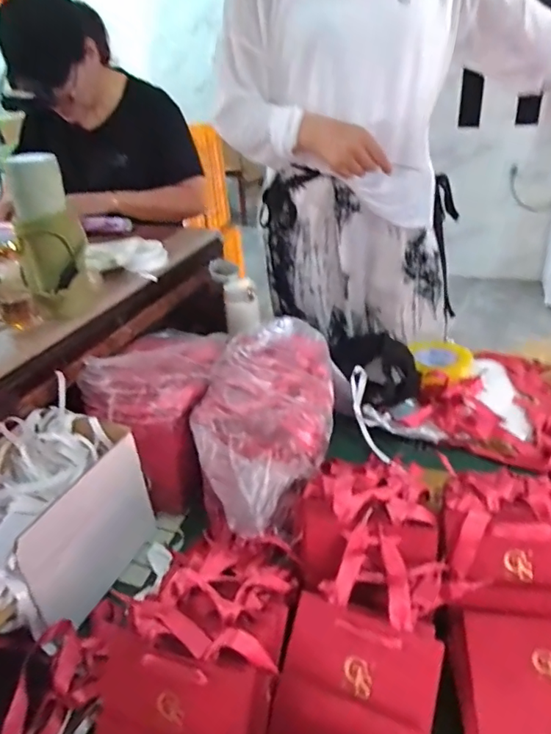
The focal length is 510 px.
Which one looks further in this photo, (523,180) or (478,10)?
(523,180)

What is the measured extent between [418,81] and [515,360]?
539 millimetres

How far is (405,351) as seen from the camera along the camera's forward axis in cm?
90.2

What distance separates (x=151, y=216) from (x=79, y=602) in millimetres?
940

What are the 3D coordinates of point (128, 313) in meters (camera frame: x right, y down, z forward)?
(-0.241, -0.088, 0.840)

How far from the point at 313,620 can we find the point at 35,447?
1.270ft

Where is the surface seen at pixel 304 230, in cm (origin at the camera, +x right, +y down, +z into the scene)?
(5.6, -26.3, 99.0)

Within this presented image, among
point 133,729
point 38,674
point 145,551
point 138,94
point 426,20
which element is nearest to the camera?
point 133,729

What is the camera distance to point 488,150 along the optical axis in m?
2.26

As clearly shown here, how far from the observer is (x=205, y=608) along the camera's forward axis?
504 millimetres

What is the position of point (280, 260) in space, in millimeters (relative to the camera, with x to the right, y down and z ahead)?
(10, -216, 1048)

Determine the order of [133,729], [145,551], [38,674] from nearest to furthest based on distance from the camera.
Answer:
[133,729] → [38,674] → [145,551]

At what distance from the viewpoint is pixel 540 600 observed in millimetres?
515

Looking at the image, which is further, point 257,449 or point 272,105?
point 272,105

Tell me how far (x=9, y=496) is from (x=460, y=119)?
231.3cm

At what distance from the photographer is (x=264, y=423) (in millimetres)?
620

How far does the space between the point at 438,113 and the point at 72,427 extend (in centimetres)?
215.3

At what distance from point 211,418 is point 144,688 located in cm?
30.4

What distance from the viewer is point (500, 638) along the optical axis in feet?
1.63

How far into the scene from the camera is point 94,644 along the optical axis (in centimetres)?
57.4

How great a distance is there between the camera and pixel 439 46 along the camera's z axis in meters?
0.88

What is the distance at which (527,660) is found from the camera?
18.67 inches

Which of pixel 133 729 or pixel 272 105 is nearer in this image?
pixel 133 729
